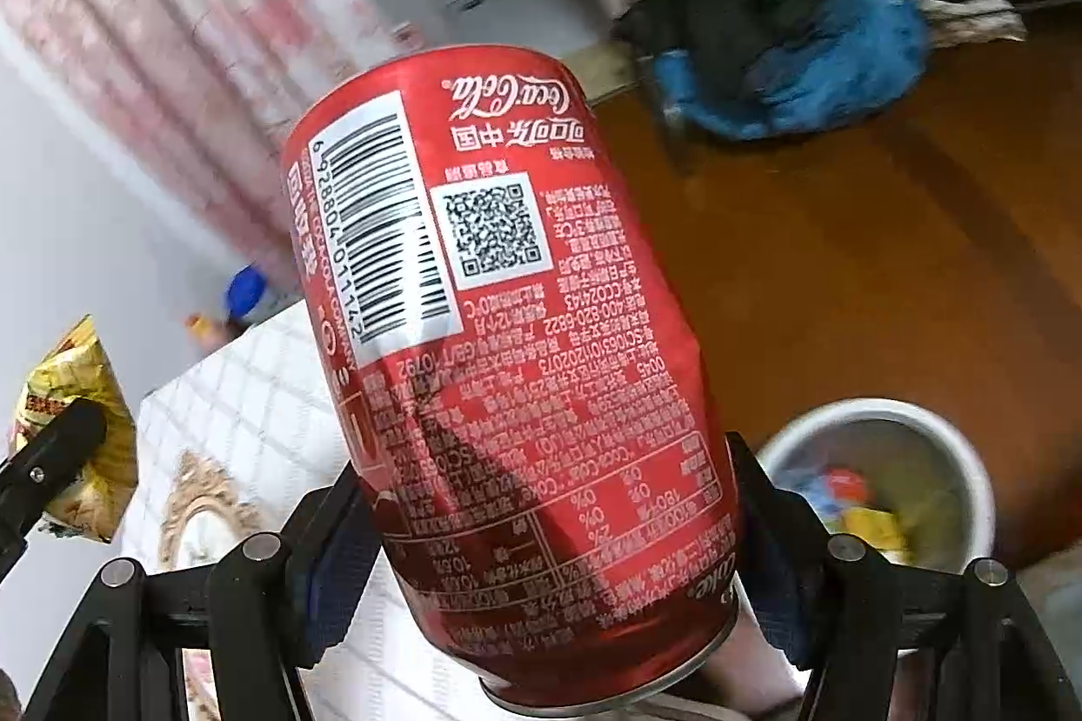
Query: The dented red cola can: how wide, in m? No need to be exact.
Result: approximately 0.06 m
Query: Given the white trash bin and the dented red cola can, return the one farther from the camera.
Result: the white trash bin
